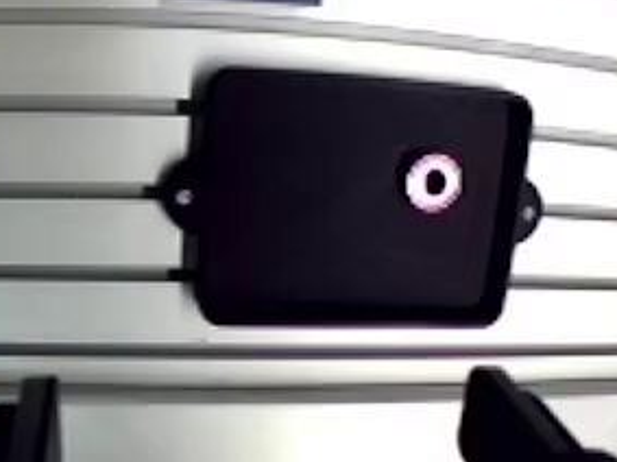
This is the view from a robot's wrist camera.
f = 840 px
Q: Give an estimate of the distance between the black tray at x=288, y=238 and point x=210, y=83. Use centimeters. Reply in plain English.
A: Straight-line distance, the black tray at x=288, y=238 to point x=210, y=83: 10.2 centimeters.
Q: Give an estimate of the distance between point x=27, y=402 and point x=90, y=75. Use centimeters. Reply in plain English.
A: Straight-line distance, point x=27, y=402 to point x=90, y=75: 33.5 centimeters.
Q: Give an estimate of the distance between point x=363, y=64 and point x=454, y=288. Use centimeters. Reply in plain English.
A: Straight-line distance, point x=363, y=64 to point x=454, y=288: 15.4 centimeters.
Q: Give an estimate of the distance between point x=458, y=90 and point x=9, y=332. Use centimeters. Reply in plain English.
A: Straight-line distance, point x=458, y=90 to point x=9, y=332: 30.7 centimeters.
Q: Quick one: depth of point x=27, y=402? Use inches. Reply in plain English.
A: Measured from the camera, point x=27, y=402 is 5.6 inches away.
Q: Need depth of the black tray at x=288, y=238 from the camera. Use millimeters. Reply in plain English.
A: The black tray at x=288, y=238 is at a depth of 495 millimeters.
